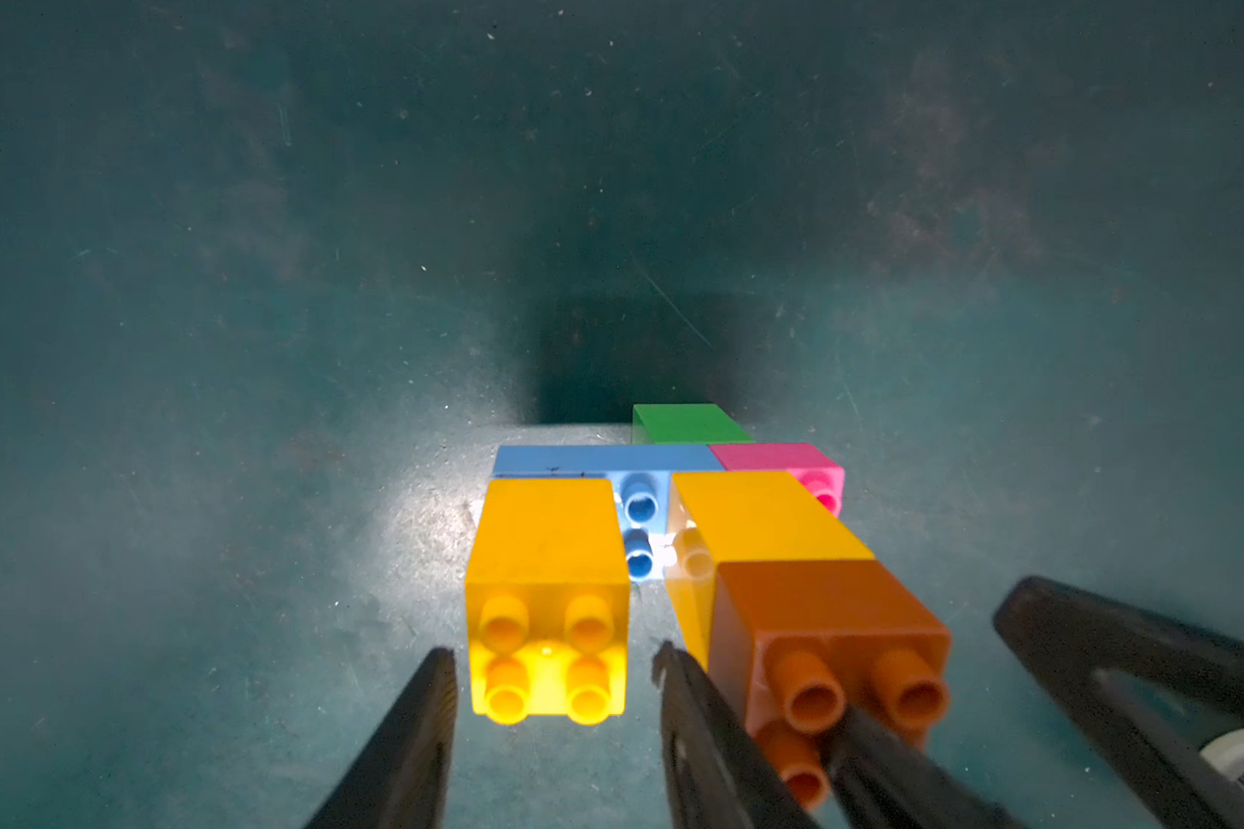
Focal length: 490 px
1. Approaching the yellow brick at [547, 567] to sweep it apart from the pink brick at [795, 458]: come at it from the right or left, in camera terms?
right
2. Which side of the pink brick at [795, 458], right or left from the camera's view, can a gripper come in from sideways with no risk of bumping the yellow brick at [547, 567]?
right
